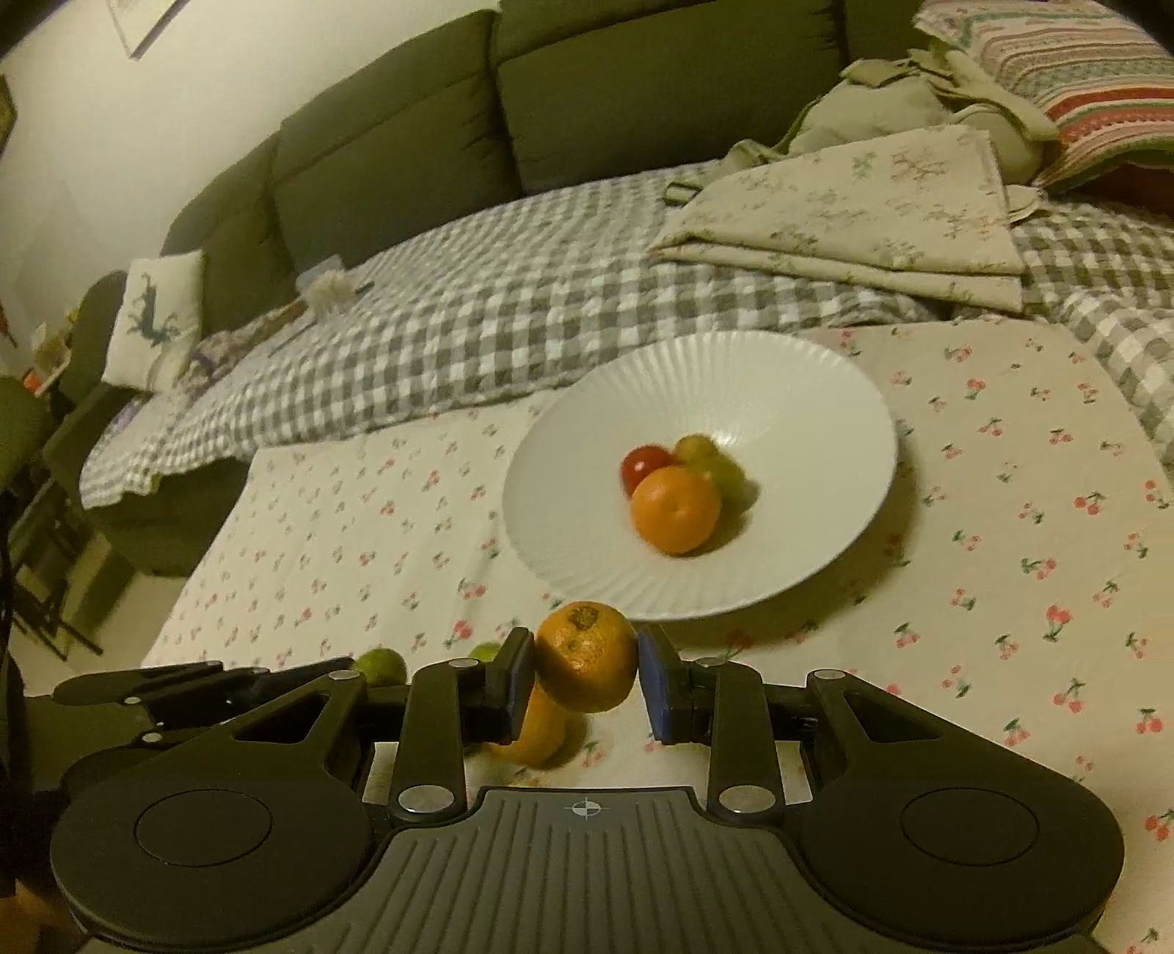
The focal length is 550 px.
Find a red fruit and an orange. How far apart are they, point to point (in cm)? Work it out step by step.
Red fruit: pixel (644, 463), depth ≈ 28.9 cm
Orange: pixel (585, 656), depth ≈ 13.3 cm
Difference in the image plane ≈ 6.8 cm
Depth difference = 28.9 − 13.3 = 15.6 cm
Total distance = √(difference in the image plane² + depth difference²) = √(6.8² + 15.6²) = 17.0 cm
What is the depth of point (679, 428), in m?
0.338
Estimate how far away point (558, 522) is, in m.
0.298
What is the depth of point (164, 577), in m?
1.217
